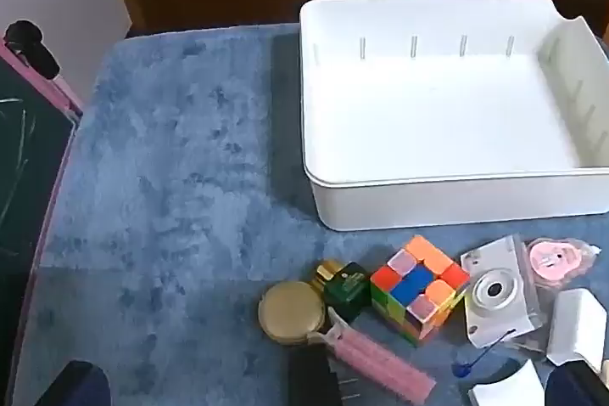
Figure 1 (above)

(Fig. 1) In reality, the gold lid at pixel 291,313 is 54 mm wide.
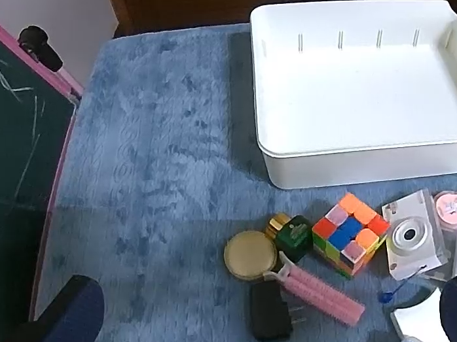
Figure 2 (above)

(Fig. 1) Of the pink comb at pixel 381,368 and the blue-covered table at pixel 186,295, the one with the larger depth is the blue-covered table.
